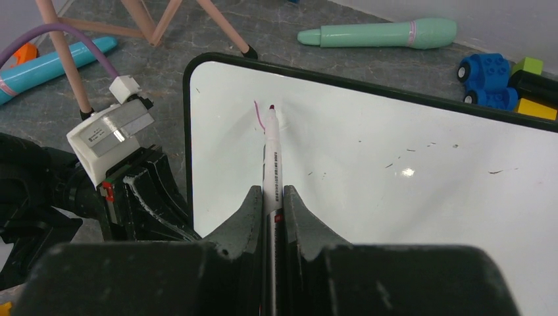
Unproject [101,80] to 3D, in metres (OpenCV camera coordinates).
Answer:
(-0.286, -0.127, 0.456)

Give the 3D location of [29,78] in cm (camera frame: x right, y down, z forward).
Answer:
(-38.3, -12.4, 43.4)

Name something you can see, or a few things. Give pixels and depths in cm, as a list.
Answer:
- whiteboard (395,171): 20.2 cm
- red-tipped marker (272,154): 14.1 cm

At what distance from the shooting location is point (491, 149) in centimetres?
17.9

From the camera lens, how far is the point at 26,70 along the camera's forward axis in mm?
430

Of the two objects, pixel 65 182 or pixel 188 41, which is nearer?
pixel 65 182

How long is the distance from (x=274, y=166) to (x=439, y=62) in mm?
437

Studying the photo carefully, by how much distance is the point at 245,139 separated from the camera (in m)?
0.221

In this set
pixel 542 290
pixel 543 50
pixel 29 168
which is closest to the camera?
pixel 542 290

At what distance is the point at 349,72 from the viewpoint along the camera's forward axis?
447 mm

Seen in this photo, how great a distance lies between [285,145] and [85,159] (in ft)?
0.522

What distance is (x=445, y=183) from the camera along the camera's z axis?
19.7 centimetres

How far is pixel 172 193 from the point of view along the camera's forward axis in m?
0.283

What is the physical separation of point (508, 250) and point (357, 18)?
0.407 m

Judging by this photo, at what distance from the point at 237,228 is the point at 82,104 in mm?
421

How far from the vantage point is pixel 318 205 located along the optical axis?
233 millimetres

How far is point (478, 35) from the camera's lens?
435mm

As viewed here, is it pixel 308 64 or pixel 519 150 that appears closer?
pixel 519 150
